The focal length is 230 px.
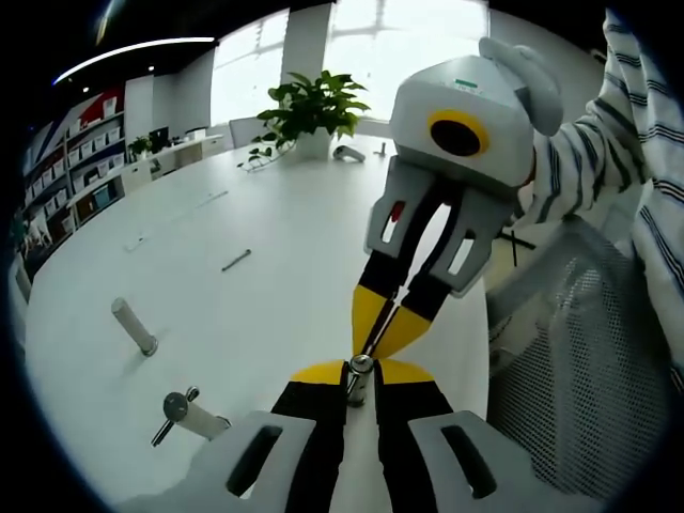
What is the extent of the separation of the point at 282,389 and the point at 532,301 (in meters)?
0.274

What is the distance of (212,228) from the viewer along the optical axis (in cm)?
33.4

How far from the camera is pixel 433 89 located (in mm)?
68

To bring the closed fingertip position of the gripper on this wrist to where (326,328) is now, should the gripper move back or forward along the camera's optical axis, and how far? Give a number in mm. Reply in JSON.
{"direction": "forward", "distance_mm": 90}

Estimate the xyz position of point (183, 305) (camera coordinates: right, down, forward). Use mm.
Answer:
(-199, 51, 198)

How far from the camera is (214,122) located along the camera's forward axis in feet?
9.444

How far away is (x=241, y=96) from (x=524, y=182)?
395.4 cm

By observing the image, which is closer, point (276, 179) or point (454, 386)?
point (454, 386)

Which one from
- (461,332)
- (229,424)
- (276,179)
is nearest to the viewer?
(229,424)

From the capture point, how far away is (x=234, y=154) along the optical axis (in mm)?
903

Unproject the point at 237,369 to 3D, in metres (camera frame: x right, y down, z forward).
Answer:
(-0.102, 0.093, 0.157)

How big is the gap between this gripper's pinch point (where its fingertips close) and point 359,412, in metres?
0.063

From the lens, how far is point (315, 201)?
442mm

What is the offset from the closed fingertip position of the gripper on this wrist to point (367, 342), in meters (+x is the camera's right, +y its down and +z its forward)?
(0.002, -0.009, 0.014)

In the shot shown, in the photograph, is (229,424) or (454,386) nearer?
(229,424)

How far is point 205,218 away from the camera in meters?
0.361

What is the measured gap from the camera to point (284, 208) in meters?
0.404

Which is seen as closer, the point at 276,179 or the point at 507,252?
the point at 276,179

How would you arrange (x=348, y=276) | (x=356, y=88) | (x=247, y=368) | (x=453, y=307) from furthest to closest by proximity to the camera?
(x=356, y=88) > (x=348, y=276) > (x=453, y=307) > (x=247, y=368)

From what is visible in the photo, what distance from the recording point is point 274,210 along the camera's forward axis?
40.0 centimetres

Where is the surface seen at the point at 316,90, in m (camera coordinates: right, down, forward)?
(-0.148, -0.620, 0.640)

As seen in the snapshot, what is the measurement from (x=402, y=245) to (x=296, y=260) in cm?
18.8

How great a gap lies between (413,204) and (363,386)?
0.378 ft

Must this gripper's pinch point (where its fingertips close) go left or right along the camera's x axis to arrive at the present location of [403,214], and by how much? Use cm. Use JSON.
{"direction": "right", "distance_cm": 2.3}

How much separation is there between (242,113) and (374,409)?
3.929m

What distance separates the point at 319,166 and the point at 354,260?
1.695 ft

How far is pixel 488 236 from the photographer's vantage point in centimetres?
11.1
